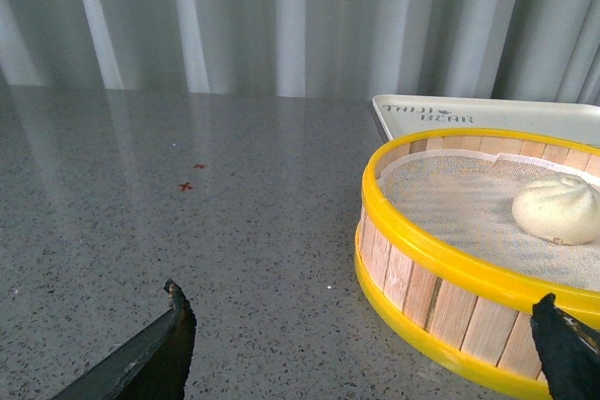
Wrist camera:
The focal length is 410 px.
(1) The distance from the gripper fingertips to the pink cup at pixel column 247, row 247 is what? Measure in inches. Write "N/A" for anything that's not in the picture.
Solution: N/A
(2) Could you work out how far sideways the hand has to go to line up with the steamer basket at pixel column 446, row 308? Measure in inches. Write "N/A" for anything that's not in the picture.
Solution: Right: 2.0 in.
